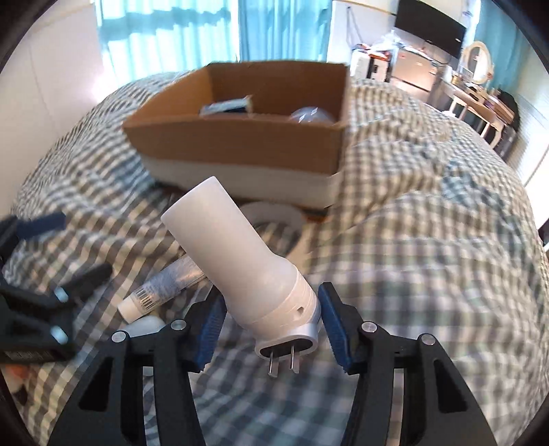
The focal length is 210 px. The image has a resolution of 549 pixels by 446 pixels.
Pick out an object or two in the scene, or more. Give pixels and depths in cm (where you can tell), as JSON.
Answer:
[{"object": "pale dressing table", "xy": [480, 102]}, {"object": "dark television", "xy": [428, 20]}, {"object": "oval mirror", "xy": [478, 58]}, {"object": "checked bedspread", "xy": [428, 240], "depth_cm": 15.3}]

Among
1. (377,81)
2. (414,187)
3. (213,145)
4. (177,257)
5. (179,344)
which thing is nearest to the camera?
(179,344)

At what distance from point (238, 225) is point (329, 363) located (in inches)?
3.83

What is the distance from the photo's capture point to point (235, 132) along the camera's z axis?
5.41 inches

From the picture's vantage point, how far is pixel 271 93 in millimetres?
271

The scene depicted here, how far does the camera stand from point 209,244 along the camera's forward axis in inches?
3.16

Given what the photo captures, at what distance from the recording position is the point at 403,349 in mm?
61

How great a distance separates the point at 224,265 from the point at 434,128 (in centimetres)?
52.5

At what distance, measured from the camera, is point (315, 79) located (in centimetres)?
23.2

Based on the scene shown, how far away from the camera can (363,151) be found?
25.8 centimetres

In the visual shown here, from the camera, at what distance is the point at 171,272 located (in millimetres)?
167

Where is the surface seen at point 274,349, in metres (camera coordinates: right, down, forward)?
(0.000, 0.062, 0.098)

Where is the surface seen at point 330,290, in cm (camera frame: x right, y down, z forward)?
(2.9, 3.1, 10.4)

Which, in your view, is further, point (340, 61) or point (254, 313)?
point (340, 61)

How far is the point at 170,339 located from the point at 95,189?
244mm

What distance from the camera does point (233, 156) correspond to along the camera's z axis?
0.157 metres

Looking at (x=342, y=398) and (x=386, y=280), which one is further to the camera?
(x=386, y=280)

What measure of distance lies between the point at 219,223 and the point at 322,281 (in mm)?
96
